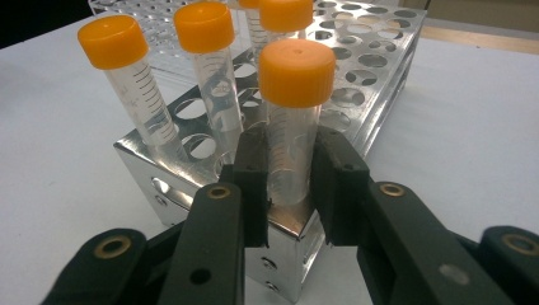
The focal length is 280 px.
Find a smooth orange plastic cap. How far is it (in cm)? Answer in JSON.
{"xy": [202, 19], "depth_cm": 9.5}
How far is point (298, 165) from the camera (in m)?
0.086
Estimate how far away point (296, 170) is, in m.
0.087
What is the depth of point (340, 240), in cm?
8.4
